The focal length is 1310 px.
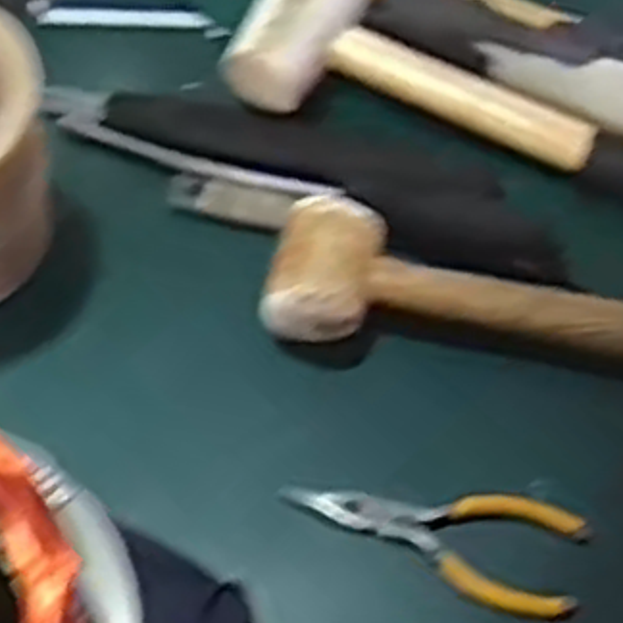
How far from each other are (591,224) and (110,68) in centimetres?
26.3

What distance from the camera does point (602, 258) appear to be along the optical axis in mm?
618

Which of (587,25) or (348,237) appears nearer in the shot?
(348,237)

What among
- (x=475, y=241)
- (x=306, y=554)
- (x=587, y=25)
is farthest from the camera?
(x=587, y=25)

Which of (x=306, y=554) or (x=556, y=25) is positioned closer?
(x=306, y=554)

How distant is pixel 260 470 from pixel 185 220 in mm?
138

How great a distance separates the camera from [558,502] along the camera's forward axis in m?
0.548

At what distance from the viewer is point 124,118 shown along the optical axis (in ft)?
2.174

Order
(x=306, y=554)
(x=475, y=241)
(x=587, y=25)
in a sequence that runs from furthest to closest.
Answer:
(x=587, y=25)
(x=475, y=241)
(x=306, y=554)

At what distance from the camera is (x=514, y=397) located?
22.45 inches

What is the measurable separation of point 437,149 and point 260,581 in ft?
0.748

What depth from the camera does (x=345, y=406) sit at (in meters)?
0.570

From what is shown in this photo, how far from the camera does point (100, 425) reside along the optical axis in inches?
22.94

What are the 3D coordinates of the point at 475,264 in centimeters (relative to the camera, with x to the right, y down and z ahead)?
(7.6, -2.1, 62.3)

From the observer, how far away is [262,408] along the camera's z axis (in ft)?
1.894

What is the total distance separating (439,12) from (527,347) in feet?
0.613

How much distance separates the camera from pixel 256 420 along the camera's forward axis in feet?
1.888

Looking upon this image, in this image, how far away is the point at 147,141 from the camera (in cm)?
65.5

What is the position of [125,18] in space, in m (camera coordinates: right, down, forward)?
(-0.100, -0.157, 0.716)

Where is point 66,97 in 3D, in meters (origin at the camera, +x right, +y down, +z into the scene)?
(-0.126, -0.109, 0.676)

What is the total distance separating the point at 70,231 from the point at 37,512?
0.957 ft

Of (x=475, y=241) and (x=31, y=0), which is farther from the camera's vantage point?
(x=31, y=0)

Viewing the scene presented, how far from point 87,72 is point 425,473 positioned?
11.78 inches
